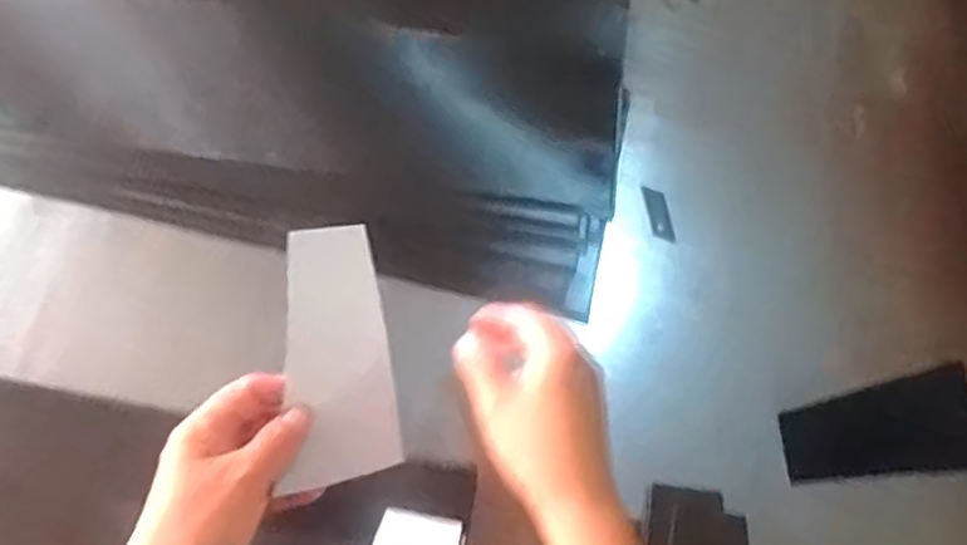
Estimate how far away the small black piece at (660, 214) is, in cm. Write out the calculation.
Edge pixels: (651, 188), (665, 240)
Actual size: about 4.4 cm
Size in pixels = sqrt((665 - 651)^2 + (240 - 188)^2) = 54 px
Focal length: about 710 px
Depth = focal length * actual size / size in pixels = 710 * 4.4 / 54 = 57.9 cm
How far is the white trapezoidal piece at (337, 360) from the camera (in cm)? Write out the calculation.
Edge pixels: (338, 225), (338, 482)
Actual size: about 15.3 cm
Size in pixels = 482 - 225 = 257 px
Depth = focal length * actual size / size in pixels = 710 * 15.3 / 257 = 42.3 cm
